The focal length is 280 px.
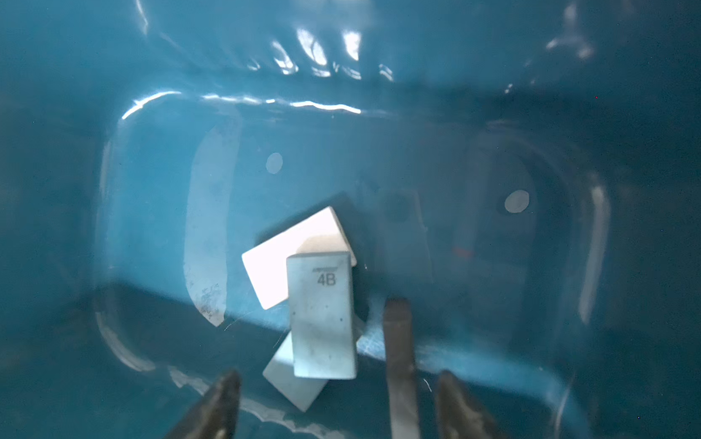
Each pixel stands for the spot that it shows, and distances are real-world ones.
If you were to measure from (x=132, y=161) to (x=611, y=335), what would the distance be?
0.700 feet

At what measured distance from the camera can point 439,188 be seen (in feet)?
0.388

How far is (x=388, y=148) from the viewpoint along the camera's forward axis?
12.1 centimetres

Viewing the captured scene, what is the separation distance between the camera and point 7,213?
0.106 m

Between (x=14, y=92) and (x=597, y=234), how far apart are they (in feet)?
0.732

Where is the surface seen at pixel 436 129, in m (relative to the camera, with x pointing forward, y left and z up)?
(0.117, -0.034, 0.034)

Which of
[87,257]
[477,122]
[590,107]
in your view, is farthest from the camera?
[87,257]

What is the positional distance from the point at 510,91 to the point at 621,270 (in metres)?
0.067

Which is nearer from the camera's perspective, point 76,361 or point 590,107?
point 590,107

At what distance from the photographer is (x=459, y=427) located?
0.082 metres

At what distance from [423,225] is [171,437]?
0.102m

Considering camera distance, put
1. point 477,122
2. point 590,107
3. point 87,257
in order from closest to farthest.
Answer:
point 590,107
point 477,122
point 87,257

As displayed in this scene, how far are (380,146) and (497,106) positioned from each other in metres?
0.044

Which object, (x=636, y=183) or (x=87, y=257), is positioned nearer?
(x=636, y=183)

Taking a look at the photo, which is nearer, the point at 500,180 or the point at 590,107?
the point at 590,107

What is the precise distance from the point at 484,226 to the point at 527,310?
0.114 feet

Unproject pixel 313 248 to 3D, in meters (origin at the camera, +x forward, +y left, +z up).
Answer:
(0.117, 0.015, -0.011)

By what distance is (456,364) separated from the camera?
12.1 centimetres

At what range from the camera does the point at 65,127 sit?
0.119m

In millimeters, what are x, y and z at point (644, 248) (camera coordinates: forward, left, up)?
(94, -91, -8)

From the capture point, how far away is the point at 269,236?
131 millimetres

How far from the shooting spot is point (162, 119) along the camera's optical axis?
137mm

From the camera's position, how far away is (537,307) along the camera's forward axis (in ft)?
0.378
